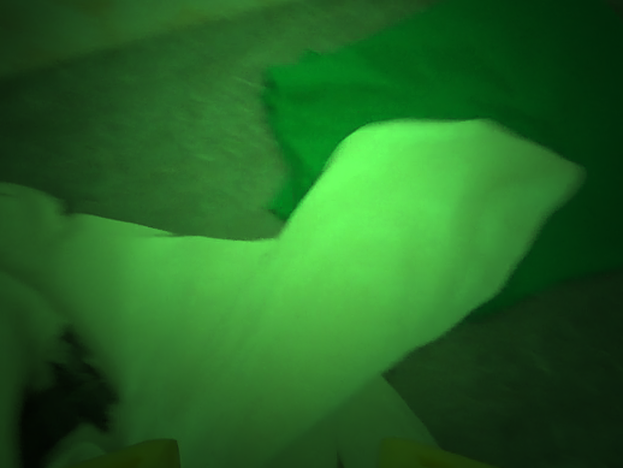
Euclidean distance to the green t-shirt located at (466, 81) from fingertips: 302 mm
